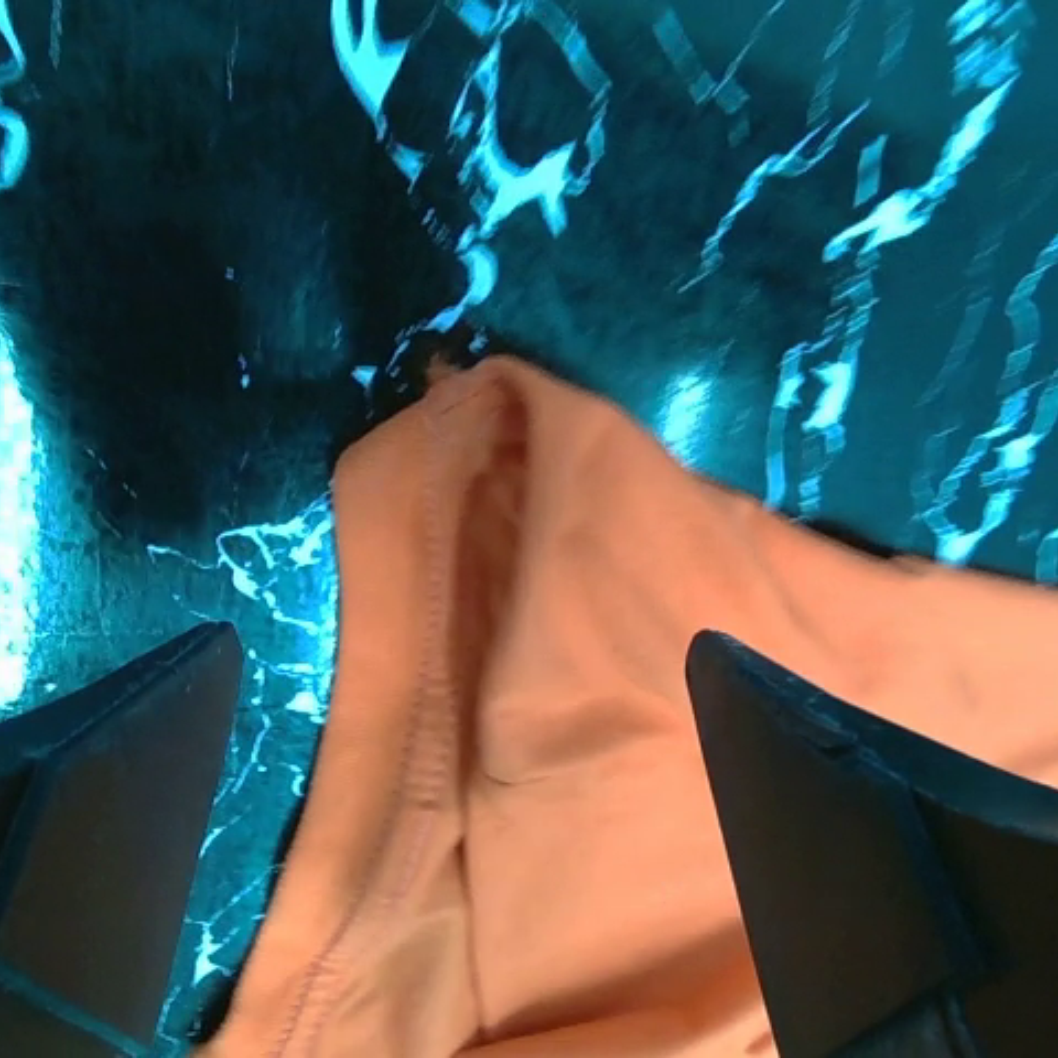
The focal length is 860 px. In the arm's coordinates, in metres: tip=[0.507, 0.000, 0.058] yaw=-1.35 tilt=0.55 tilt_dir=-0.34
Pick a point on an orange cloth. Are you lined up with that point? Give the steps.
Orange cloth: pixel (503, 887)
Spot straight below the gripper: (408, 558)
Gap right in the image ≈ 0.021 m
Gap up in the image ≈ -0.092 m
Image right, in the arm's axes = (cos(yaw), sin(yaw)) = (cos(-1.35), sin(-1.35)) = (0.219, -0.976)
Image up, in the arm's axes = (-sin(yaw), cos(yaw)) = (0.976, 0.219)
Move = gap right × image right + gap up × image up = 0.021 × (0.219, -0.976) + (-0.092) × (0.976, 0.219) = (-0.085, -0.041) m
Target = tip + move = (0.507, 0.000) + (-0.085, -0.041) = (0.422, -0.041) m
Distance to move = √((-0.085)² + (-0.041)²) = 0.094 m
Lined up (within 0.02 m)? 0.094 ≥ 0.02, so no
